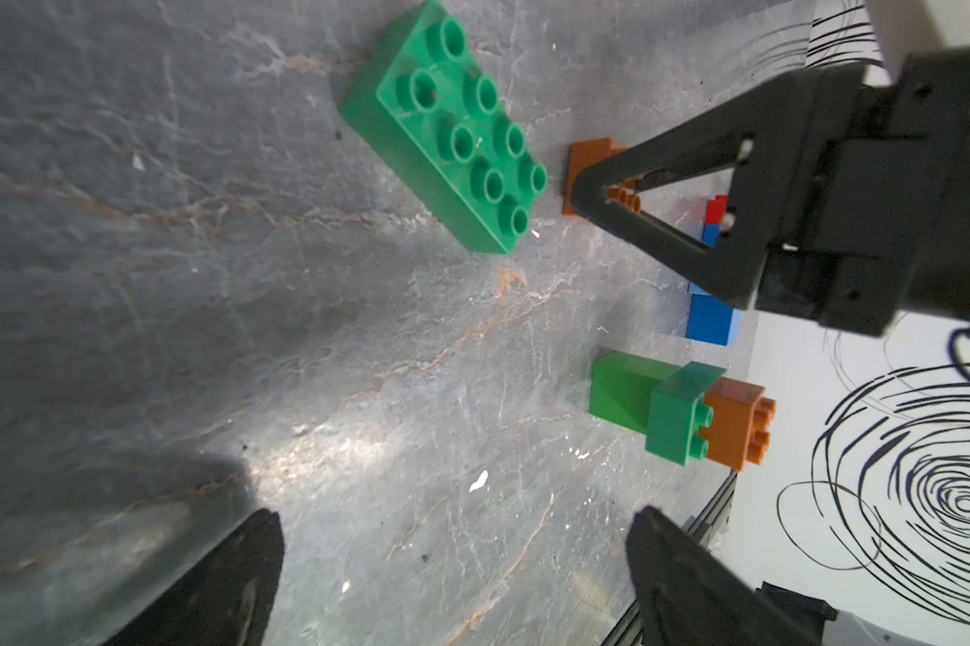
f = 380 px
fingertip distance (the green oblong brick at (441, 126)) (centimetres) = 9.5
